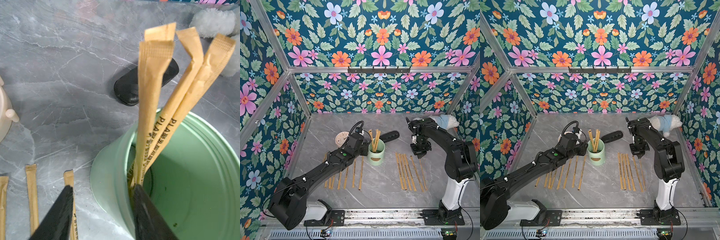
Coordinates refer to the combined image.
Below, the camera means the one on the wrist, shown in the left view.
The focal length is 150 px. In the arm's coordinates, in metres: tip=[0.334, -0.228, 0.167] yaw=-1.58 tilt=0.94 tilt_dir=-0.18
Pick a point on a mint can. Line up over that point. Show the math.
Mint can: at (198, 169)
Spot straight below the gripper: (83, 187)
Error right in the image ≈ 0.103 m
Error up in the image ≈ 0.016 m
Image right, in the arm's axes = (cos(yaw), sin(yaw)) = (cos(-1.58), sin(-1.58)) = (-0.009, -1.000)
Image up, in the arm's axes = (-sin(yaw), cos(yaw)) = (1.000, -0.009)
Move = error right × image right + error up × image up = 0.103 × (-0.009, -1.000) + 0.016 × (1.000, -0.009) = (0.015, -0.103) m
Goal = tip + move = (0.334, -0.228) + (0.015, -0.103) = (0.349, -0.331) m
Distance to move = √(0.015² + (-0.103)²) = 0.104 m
Lined up already (within 0.02 m)? 0.104 ≥ 0.02, so no
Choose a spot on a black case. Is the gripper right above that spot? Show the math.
Black case: at (129, 89)
Spot straight below the gripper: (83, 187)
Error right in the image ≈ 0.071 m
Error up in the image ≈ 0.150 m
Image right, in the arm's axes = (cos(yaw), sin(yaw)) = (cos(-1.58), sin(-1.58)) = (-0.009, -1.000)
Image up, in the arm's axes = (-sin(yaw), cos(yaw)) = (1.000, -0.009)
Move = error right × image right + error up × image up = 0.071 × (-0.009, -1.000) + 0.150 × (1.000, -0.009) = (0.149, -0.072) m
Goal = tip + move = (0.334, -0.228) + (0.149, -0.072) = (0.483, -0.300) m
Distance to move = √(0.149² + (-0.072)²) = 0.165 m
Lined up (within 0.02 m)? 0.165 ≥ 0.02, so no
